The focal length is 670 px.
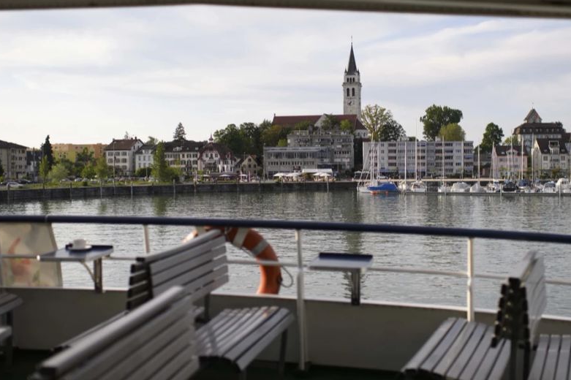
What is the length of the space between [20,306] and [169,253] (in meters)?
1.76

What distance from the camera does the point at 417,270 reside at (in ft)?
11.3

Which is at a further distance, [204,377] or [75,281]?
[75,281]

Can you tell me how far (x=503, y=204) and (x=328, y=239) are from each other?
127 feet

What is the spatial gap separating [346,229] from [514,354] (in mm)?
1317

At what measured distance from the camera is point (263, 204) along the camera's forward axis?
7353cm

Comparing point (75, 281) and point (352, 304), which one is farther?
point (75, 281)

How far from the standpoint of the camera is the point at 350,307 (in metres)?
3.71

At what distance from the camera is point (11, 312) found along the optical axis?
3966mm

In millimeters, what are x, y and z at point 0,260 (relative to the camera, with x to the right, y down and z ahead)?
(-1719, 425, 4015)

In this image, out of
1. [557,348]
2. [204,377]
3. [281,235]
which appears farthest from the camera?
[281,235]

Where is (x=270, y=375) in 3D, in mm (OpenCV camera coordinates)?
(-82, 996, 3593)

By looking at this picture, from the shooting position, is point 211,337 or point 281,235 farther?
point 281,235

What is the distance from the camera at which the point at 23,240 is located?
413 centimetres

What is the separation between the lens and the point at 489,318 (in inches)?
140

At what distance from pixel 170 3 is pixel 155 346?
1.95 metres

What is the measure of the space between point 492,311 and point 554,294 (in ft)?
61.1

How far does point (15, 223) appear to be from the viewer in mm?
4110

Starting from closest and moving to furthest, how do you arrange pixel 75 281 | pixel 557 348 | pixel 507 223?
1. pixel 557 348
2. pixel 75 281
3. pixel 507 223

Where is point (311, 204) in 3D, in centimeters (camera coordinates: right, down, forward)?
(281, 157, 7375)

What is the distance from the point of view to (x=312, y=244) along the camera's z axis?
32.4 metres

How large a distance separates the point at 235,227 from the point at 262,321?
28.3 inches

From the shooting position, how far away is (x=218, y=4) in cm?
328
